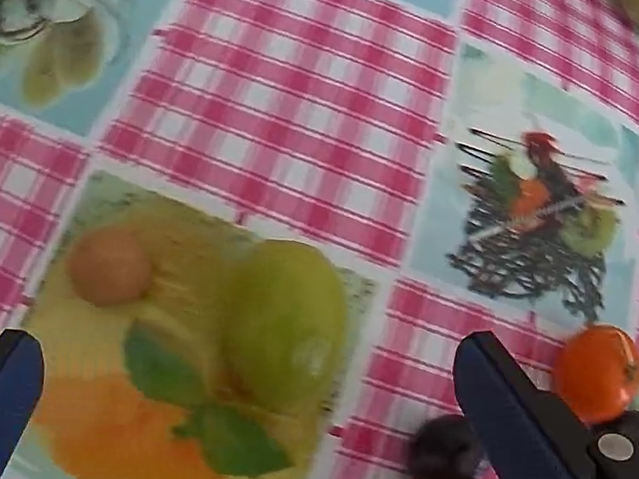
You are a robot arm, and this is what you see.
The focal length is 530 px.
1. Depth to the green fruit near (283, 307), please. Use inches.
roughly 5.9 inches
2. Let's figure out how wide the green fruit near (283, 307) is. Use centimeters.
roughly 3.6 centimeters
